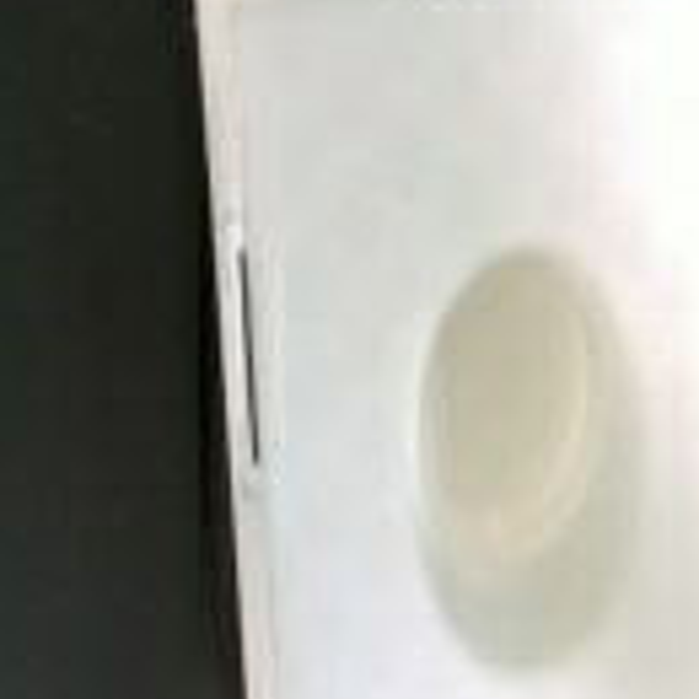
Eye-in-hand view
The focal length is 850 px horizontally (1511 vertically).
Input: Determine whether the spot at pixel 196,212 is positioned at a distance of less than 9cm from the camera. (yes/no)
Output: No
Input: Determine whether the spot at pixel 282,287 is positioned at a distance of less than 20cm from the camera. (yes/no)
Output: Yes
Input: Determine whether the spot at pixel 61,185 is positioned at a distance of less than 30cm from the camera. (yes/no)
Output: Yes
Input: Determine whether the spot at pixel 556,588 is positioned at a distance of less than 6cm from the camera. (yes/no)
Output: No
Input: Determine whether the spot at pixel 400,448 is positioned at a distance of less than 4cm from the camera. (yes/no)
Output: No
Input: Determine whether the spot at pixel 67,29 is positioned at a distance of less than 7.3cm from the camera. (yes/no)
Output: No
